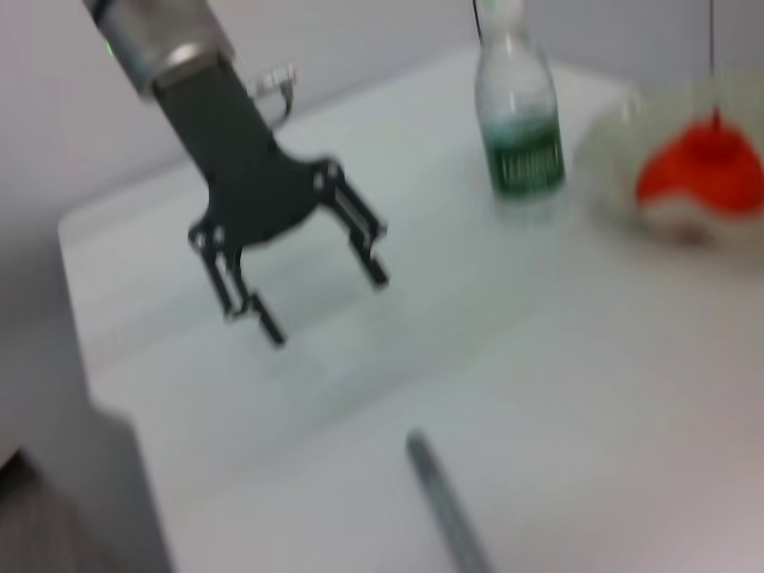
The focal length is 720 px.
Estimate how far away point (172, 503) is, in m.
0.442
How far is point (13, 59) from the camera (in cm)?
79.7
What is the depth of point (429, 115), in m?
0.833
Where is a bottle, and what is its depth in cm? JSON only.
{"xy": [516, 114], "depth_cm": 52.8}
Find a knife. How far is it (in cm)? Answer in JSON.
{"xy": [448, 515], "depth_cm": 37.8}
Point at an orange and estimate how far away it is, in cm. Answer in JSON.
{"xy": [698, 179], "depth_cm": 49.5}
